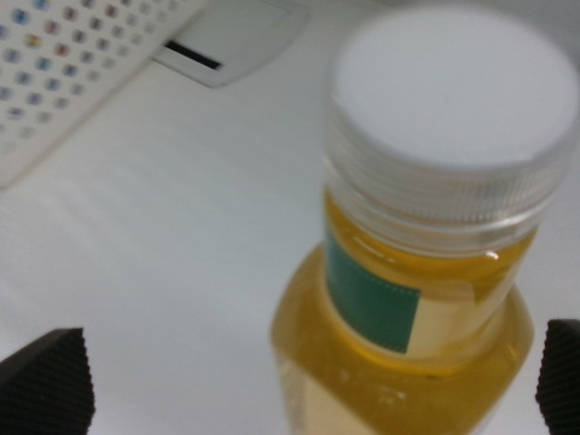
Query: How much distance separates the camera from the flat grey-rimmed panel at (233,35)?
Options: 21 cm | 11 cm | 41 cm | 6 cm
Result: 41 cm
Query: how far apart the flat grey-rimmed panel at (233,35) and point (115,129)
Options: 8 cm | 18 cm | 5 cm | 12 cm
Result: 12 cm
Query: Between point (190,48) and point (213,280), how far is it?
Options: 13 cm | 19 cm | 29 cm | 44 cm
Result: 19 cm
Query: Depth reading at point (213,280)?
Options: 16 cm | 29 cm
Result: 29 cm
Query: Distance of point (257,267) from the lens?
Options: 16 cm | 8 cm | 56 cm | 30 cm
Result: 30 cm
